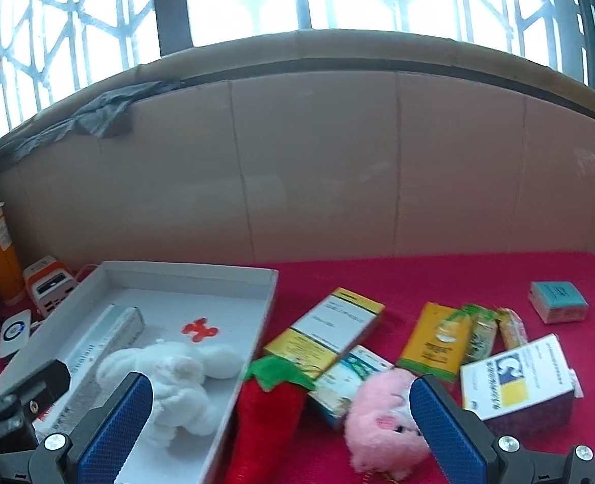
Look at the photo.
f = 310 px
Checking the surface at (206, 397) against the surface at (448, 223), the farther from the camera turns out to be the surface at (448, 223).
Going straight from the surface at (343, 363) to the surface at (307, 164) covers 24 cm.
The surface at (343, 363) and the surface at (324, 267) differ in depth, and the closer of them is the surface at (343, 363).
